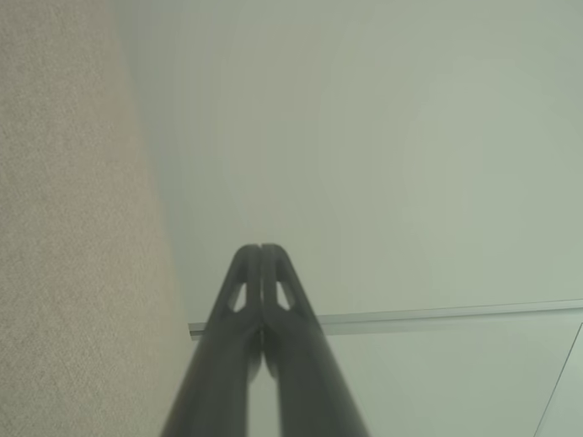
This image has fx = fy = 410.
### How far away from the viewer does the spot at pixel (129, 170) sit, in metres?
Approx. 0.372 m.

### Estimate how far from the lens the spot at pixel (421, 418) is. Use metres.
Approx. 1.160 m.

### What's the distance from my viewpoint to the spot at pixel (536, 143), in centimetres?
Approx. 75.7 cm.

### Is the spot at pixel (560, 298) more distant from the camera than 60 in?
No.

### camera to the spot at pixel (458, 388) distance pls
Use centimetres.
Approx. 110.4 cm.

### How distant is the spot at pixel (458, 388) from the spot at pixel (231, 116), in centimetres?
Approx. 91.5 cm.

